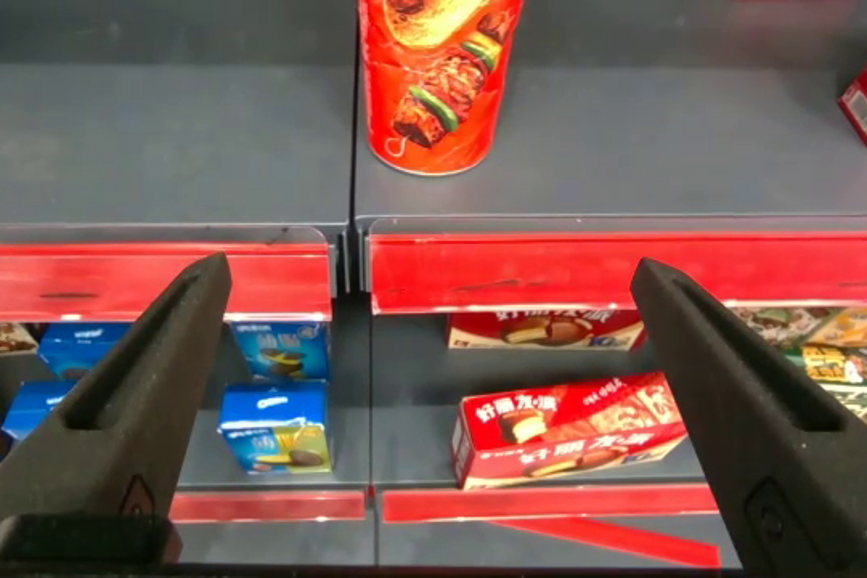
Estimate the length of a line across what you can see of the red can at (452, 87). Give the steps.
Physical size ≈ 6.3 cm
Endpoints: (365, 87), (503, 87)
Size in pixels = 503 − 365 = 138 px
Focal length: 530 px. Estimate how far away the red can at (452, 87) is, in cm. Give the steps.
Depth = focal length × physical size ÷ size in pixels = 530 × 6.3 ÷ 138 = 24.2 cm
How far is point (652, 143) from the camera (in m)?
0.281
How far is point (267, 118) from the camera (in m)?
0.296
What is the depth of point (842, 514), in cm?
6.4
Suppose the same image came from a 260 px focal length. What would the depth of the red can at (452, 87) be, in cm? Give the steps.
Depth = focal length × physical size ÷ size in pixels = 260 × 6.3 ÷ 138 = 11.9 cm
